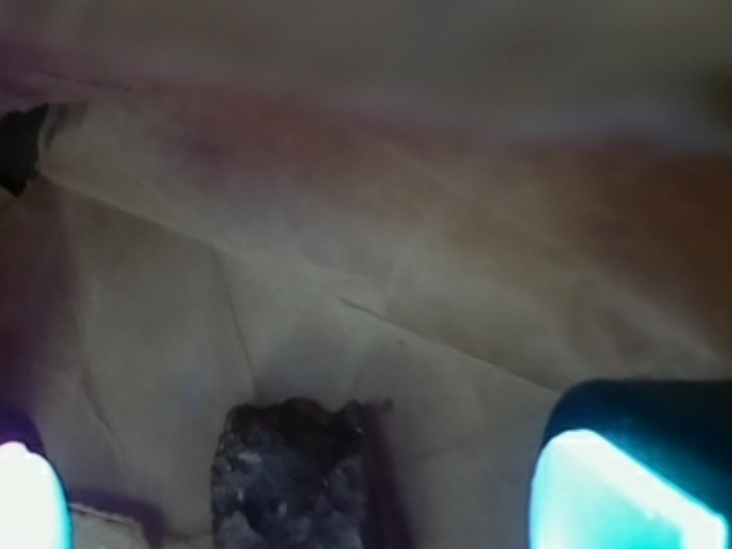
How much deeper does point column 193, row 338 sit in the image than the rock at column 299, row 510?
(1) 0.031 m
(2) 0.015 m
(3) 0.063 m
1
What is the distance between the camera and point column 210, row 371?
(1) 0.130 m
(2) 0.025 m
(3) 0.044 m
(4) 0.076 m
1
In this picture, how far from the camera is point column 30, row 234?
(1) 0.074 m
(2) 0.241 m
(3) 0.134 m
3
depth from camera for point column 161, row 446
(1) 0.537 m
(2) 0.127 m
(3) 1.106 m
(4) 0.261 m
2
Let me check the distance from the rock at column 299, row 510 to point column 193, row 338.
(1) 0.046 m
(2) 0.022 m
1
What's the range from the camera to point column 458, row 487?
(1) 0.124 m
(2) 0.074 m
1
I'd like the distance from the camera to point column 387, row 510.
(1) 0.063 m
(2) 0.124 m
2
